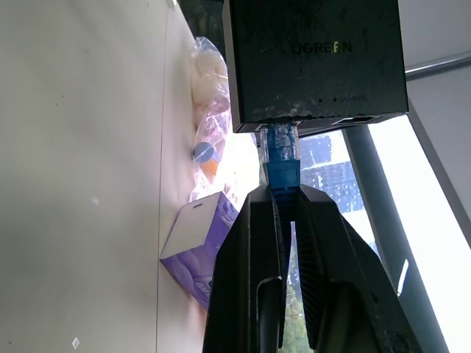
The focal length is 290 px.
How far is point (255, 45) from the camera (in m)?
0.081
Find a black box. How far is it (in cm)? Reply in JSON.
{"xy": [318, 64], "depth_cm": 8.2}
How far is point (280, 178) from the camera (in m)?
0.089
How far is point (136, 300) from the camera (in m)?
0.242
